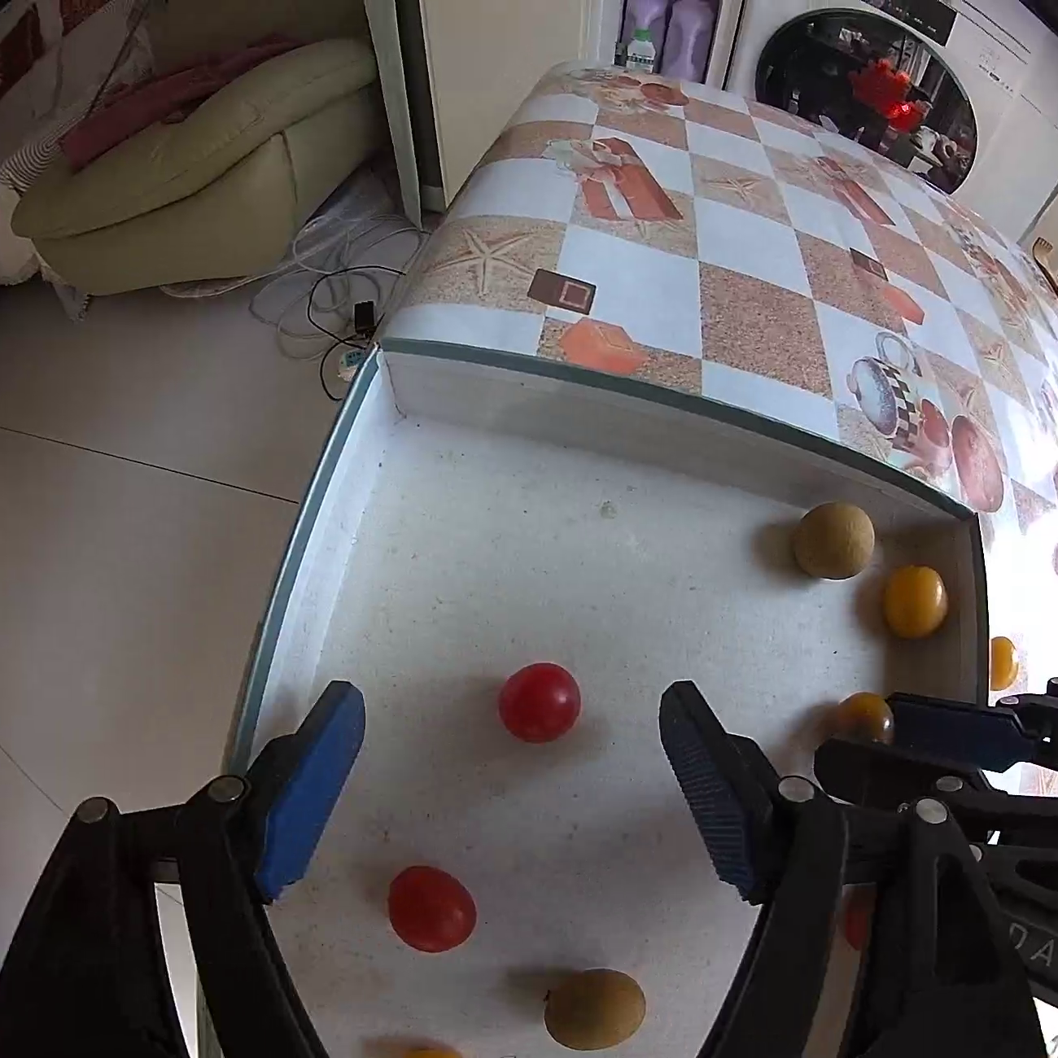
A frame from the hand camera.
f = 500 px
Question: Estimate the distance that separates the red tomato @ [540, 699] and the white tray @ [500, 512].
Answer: 5.8 centimeters

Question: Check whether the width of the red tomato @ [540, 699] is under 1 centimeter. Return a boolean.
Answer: false

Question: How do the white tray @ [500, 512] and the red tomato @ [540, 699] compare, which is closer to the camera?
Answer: the red tomato

